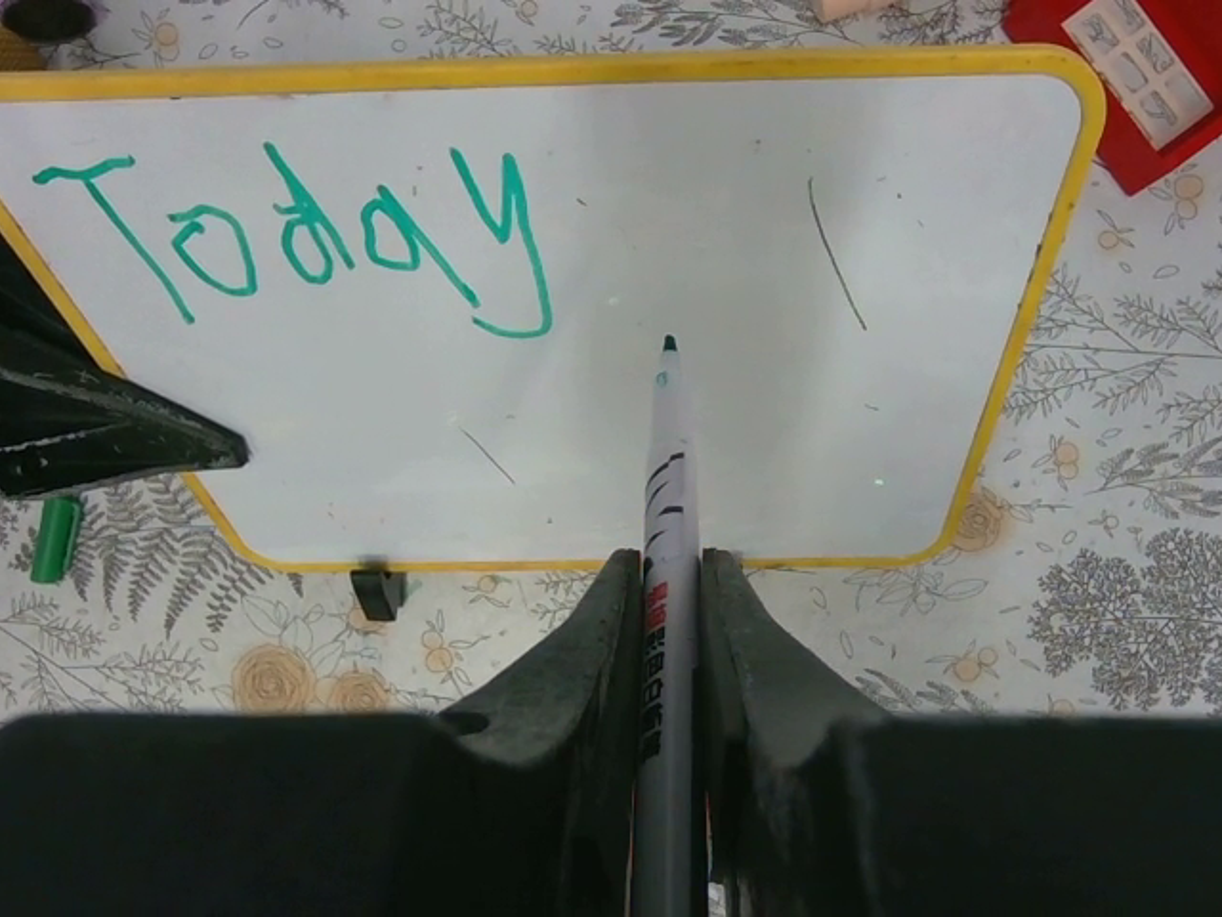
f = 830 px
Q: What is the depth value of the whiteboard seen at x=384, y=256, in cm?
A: I'd estimate 23.9 cm.
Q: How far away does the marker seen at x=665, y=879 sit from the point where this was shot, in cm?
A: Somewhere near 9.0 cm.
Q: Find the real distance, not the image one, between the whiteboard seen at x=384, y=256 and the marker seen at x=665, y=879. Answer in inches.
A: ~7.9 in
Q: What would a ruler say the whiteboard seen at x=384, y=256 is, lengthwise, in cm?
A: Maybe 30.0 cm.
